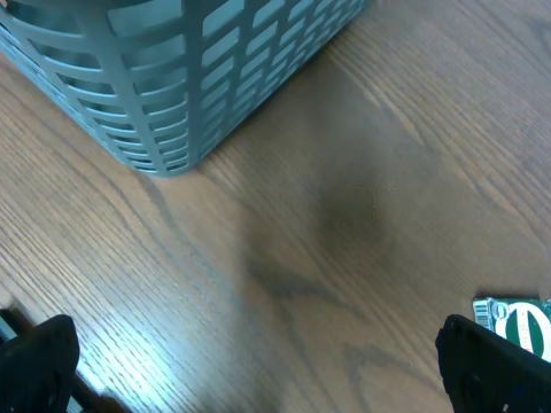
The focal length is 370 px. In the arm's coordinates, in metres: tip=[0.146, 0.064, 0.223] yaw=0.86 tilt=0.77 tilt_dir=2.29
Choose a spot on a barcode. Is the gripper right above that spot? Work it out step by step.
Barcode: at (480, 305)
Where the gripper would land: (216, 329)
Error right in the picture ≈ 0.244 m
Error up in the picture ≈ 0.021 m
Picture right, in the arm's axes = (cos(yaw), sin(yaw)) = (cos(0.86), sin(0.86)) = (0.652, 0.758)
Picture up, in the arm's axes = (-sin(yaw), cos(yaw)) = (-0.758, 0.652)
Move = error right × picture right + error up × picture up = 0.244 × (0.652, 0.758) + 0.021 × (-0.758, 0.652) = (0.143, 0.199) m
New position = tip + move = (0.146, 0.064) + (0.143, 0.199) = (0.289, 0.263) m
Length of the move = √(0.143² + 0.199²) = 0.245 m
Lined up (within 0.02 m)? 0.245 ≥ 0.02, so no
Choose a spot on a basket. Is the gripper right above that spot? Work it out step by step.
Basket: at (156, 69)
Where the gripper would land: (216, 329)
Error right in the picture ≈ -0.038 m
Error up in the picture ≈ 0.113 m
Picture right, in the arm's axes = (cos(yaw), sin(yaw)) = (cos(0.86), sin(0.86)) = (0.652, 0.758)
Picture up, in the arm's axes = (-sin(yaw), cos(yaw)) = (-0.758, 0.652)
Move = error right × picture right + error up × picture up = -0.038 × (0.652, 0.758) + 0.113 × (-0.758, 0.652) = (-0.110, 0.045) m
New position = tip + move = (0.146, 0.064) + (-0.110, 0.045) = (0.036, 0.109) m
Length of the move = √((-0.110)² + 0.045²) = 0.119 m
Lined up (within 0.02 m)? 0.119 ≥ 0.02, so no
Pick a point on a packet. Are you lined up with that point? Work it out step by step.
Packet: at (519, 319)
Where the gripper would land: (216, 329)
Error right in the picture ≈ 0.266 m
Error up in the picture ≈ 0.008 m
Picture right, in the arm's axes = (cos(yaw), sin(yaw)) = (cos(0.86), sin(0.86)) = (0.652, 0.758)
Picture up, in the arm's axes = (-sin(yaw), cos(yaw)) = (-0.758, 0.652)
Move = error right × picture right + error up × picture up = 0.266 × (0.652, 0.758) + 0.008 × (-0.758, 0.652) = (0.167, 0.207) m
New position = tip + move = (0.146, 0.064) + (0.167, 0.207) = (0.313, 0.271) m
Length of the move = √(0.167² + 0.207²) = 0.266 m
Lined up (within 0.02 m)? 0.266 ≥ 0.02, so no
